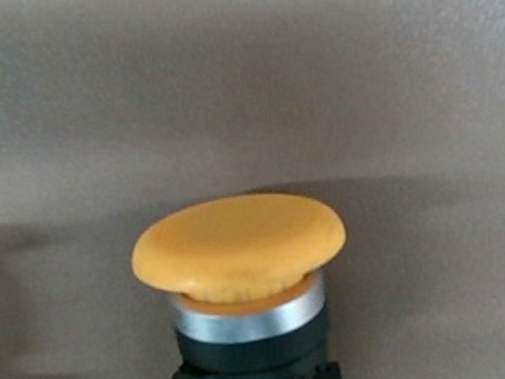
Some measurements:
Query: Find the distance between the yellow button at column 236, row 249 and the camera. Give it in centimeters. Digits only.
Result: 13.0
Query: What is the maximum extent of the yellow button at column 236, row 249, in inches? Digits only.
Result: 1.6
